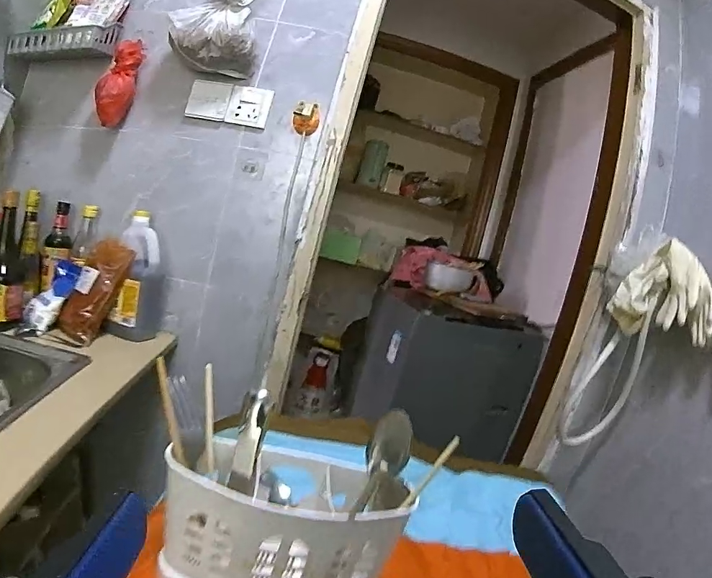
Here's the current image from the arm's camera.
- The spot at column 403, row 339 is how far from the camera? (in centimeters)
= 137.8
- How far from the camera would you say the spot at column 98, row 265 is? (in centimeters)
= 75.1
- How much farther off is the spot at column 361, row 388 than the spot at column 156, row 379? (in centimeters)
= 74.4
- The spot at column 99, row 97 — depth? (in centimeters)
= 73.3
- Could you check if the spot at column 538, row 229 is closer to the camera than 340 cm? True or false?
= true
- The spot at column 538, row 229 from the spot at column 151, row 383, distance? (in centimeters)
= 155.3
- What depth does the camera see the spot at column 151, row 383 at? (in centimeters)
= 90.2
- How far apart are the spot at column 99, row 97 and the spot at column 403, row 339 in real space, point to point? (in centimeters)
= 108.0
